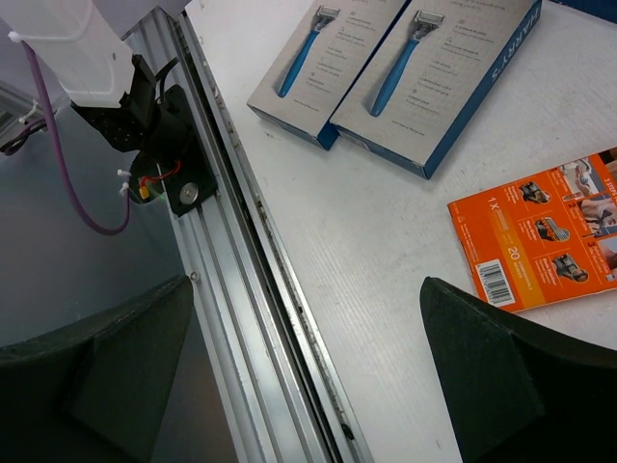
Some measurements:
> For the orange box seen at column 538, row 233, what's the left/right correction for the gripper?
right by 0.179 m
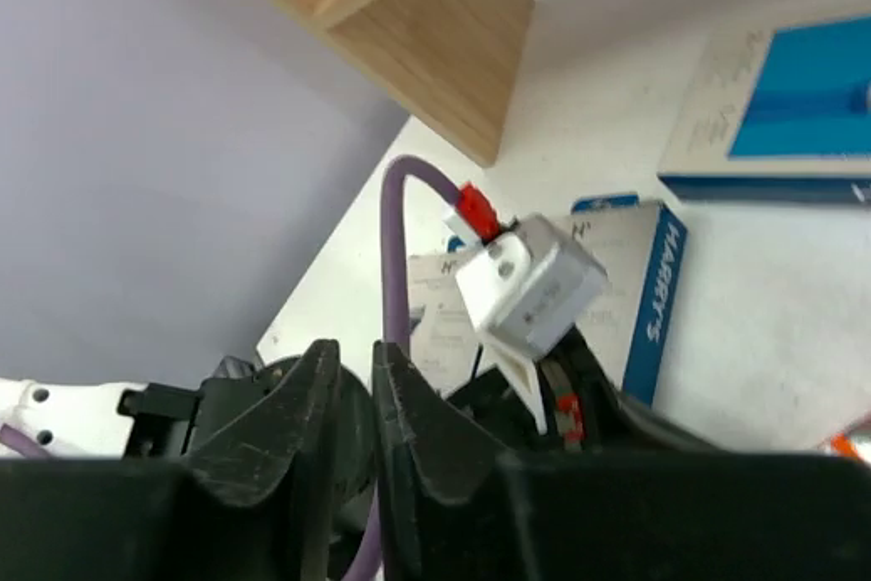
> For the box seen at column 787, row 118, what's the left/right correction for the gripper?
right by 0.241 m
